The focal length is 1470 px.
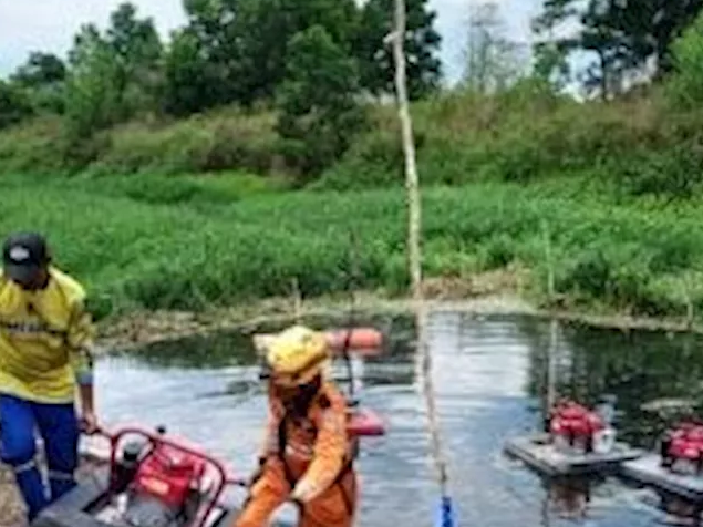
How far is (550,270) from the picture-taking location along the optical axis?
1975 cm

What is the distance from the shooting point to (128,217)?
95.8 feet

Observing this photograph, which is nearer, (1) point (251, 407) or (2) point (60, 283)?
(2) point (60, 283)

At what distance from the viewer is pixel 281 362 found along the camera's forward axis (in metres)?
6.36

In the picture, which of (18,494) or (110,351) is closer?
(18,494)

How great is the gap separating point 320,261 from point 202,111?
34.1 m

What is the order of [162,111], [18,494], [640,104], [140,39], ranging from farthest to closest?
[140,39] → [162,111] → [640,104] → [18,494]

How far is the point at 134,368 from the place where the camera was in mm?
16576

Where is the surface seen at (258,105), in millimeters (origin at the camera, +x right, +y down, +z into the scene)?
(-3288, -5561, 52201)

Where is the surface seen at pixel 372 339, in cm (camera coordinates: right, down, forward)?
(11, 41, 789)

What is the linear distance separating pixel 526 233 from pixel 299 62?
18039mm

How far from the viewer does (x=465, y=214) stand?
1035 inches

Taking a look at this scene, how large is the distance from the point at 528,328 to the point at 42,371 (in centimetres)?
1157

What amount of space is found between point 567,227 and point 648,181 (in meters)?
6.27

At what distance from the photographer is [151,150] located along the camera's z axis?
4853 centimetres

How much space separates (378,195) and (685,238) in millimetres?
12398

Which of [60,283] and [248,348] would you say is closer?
[60,283]

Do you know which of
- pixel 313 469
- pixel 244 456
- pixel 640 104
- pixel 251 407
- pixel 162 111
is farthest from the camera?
pixel 162 111

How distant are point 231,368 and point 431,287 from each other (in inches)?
233

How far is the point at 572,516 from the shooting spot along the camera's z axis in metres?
10.0

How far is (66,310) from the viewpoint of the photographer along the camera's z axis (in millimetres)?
7379

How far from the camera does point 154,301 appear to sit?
19.9m

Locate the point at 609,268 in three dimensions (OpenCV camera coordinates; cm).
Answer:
(342, 7, 1965)
